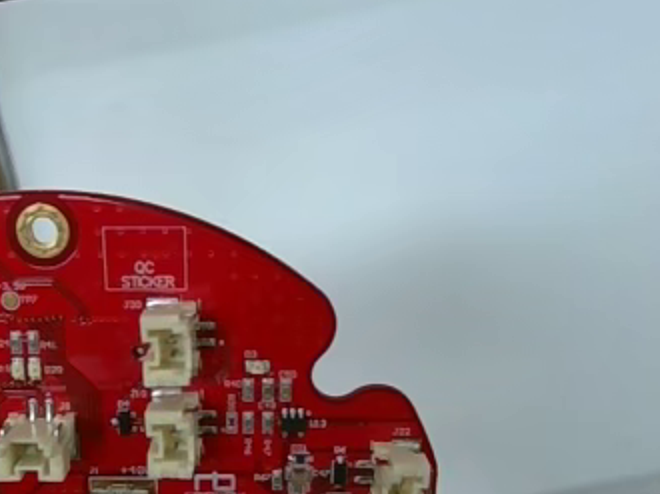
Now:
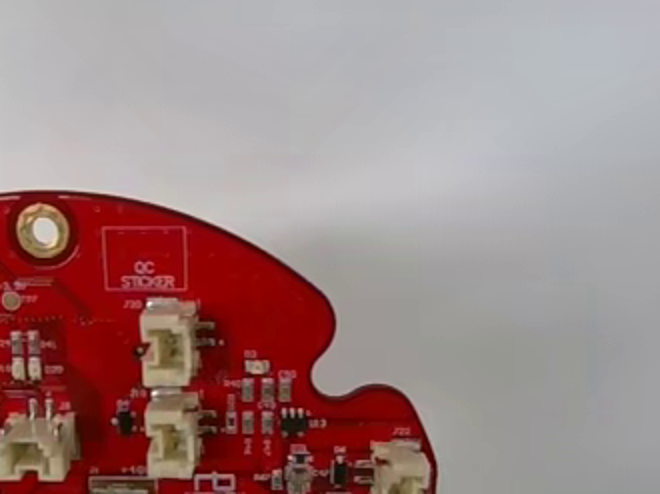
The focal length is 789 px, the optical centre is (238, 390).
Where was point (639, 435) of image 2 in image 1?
[542, 440]
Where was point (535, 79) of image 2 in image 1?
[463, 219]
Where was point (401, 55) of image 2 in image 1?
[380, 207]
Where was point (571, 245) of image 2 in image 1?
[491, 320]
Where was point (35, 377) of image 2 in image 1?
moved
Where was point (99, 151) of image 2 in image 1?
hidden
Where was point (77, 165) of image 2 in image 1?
hidden
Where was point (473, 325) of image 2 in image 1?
[431, 373]
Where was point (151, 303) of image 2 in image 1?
moved
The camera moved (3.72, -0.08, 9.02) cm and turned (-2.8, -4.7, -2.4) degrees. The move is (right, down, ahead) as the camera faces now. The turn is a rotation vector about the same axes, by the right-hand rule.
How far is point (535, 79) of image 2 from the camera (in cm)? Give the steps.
Match in image 1: (463, 219)
Lens distortion: small
With the camera's turn undone = (463, 219) rotated by (2.8, 4.7, 2.4) degrees = (546, 184)
Disparity in y = 184 − 79 = 105 px
Pixels from centre = 184 − 390 = -206 px
Depth = (focal length × move down − pixels from centre × move ahead) / disparity = (789 × (-0.08) − (-206) × 9.02) / 105 = (-63.12 − (-1858.12)) / 105 = 1795 / 105 = 17.1 cm
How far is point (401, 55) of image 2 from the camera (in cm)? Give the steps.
Match in image 1: (380, 207)
Lens distortion: small
With the camera's turn undone = (380, 207) rotated by (2.8, 4.7, 2.4) degrees = (459, 170)
Disparity in y = 170 − 55 = 115 px
Pixels from centre = 170 − 390 = -220 px
Depth = (focal length × move down − pixels from centre × move ahead) / disparity = (789 × (-0.08) − (-220) × 9.02) / 115 = (-63.12 − (-1984.4)) / 115 = 1921.28 / 115 = 16.7 cm
